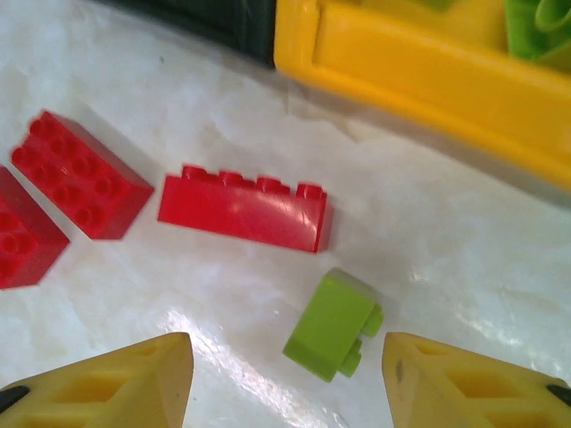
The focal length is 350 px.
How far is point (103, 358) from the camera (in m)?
0.074
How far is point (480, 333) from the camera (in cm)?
13.5
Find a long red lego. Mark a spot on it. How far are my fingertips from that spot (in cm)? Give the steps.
Where the fingertips would meet: pixel (288, 350), depth ≈ 9.3 cm
Long red lego: pixel (74, 169), depth ≈ 15.7 cm
Forward = object depth − fingertip depth = 15.7 − 9.3 = 6.4 cm
Right of the fingertips ≈ -9.6 cm
Down from the fingertips ≈ -5.7 cm
Distance = √(forward² + right² + down²) = √(6.4² + (-9.6)² + (-5.7)²) = 12.9 cm
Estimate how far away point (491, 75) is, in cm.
9.9
